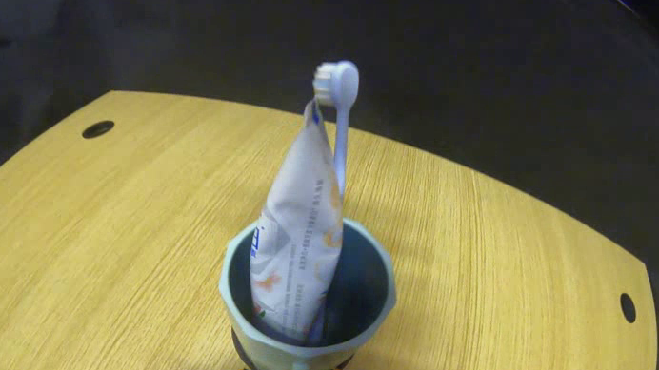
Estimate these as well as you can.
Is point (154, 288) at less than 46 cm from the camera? Yep
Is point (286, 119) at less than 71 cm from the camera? Yep
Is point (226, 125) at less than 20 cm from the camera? Nope
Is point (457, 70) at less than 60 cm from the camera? Yep
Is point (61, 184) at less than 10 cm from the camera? Nope
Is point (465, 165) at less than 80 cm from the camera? Yep
